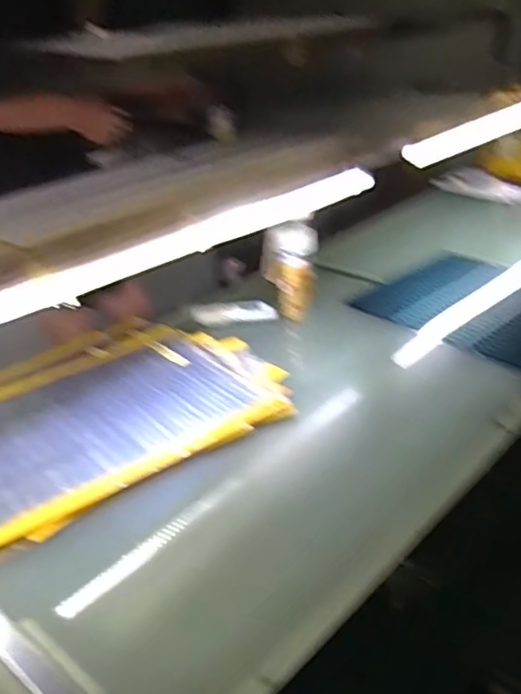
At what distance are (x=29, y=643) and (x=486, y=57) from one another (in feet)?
7.200

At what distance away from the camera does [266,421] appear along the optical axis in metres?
0.957

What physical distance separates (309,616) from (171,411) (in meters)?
0.471

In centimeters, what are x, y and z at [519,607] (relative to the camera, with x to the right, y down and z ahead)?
(66.3, 66.0, 135.0)

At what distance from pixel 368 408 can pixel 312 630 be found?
2.714 ft

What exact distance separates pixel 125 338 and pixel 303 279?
0.385 metres

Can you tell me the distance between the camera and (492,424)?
91.4 cm

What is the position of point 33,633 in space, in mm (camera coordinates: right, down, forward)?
(-264, 331, 635)

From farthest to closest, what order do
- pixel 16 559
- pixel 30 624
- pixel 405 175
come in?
pixel 405 175
pixel 16 559
pixel 30 624

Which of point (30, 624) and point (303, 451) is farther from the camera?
point (303, 451)

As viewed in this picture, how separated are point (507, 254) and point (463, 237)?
0.524 feet

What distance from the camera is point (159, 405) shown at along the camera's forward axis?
101.0cm

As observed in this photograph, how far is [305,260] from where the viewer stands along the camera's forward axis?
125.9cm

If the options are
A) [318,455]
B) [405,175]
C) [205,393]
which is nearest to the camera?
[205,393]

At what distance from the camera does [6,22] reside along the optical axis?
61.83 inches

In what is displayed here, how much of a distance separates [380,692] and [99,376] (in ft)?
2.455

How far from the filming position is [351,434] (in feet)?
4.382

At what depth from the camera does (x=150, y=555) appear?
41.46 inches

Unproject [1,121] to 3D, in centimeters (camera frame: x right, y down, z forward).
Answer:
(-55.3, -45.9, 143.8)

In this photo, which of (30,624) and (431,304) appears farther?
(431,304)

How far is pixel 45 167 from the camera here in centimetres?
157.8

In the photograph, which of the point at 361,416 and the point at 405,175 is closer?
the point at 361,416

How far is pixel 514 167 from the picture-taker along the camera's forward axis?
2083mm
